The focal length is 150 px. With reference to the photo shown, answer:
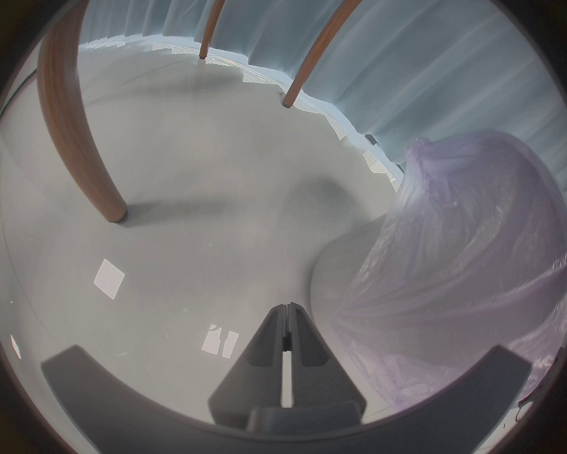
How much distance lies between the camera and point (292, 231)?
8.72 inches

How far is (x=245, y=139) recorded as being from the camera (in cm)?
24.1

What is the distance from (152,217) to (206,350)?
0.15 m

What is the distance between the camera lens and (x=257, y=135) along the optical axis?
10.16 inches

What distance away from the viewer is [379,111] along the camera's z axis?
32.7cm

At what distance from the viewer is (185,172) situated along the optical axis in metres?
0.17

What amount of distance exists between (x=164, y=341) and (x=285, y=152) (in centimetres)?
33.1

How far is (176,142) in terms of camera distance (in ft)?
0.59

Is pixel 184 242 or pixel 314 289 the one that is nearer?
pixel 184 242

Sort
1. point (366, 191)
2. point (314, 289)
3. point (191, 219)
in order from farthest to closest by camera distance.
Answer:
point (366, 191), point (314, 289), point (191, 219)

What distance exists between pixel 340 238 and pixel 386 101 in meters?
0.41

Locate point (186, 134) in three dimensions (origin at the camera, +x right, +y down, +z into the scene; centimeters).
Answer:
(-15.1, -14.5, 19.2)

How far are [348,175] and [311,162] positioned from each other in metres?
0.12

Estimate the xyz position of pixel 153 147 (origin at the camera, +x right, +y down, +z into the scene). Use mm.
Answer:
(-183, -112, 160)

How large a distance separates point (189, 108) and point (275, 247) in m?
0.29

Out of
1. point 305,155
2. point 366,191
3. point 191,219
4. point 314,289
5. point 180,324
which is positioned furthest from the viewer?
point 366,191

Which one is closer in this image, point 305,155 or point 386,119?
point 305,155

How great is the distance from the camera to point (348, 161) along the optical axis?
392 mm

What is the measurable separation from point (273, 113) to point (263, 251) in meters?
0.32

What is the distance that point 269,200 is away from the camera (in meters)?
0.22

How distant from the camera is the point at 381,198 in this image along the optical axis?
0.41 meters

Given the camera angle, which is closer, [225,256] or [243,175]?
[225,256]

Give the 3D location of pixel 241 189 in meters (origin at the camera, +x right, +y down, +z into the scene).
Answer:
(-0.058, -0.053, 0.206)
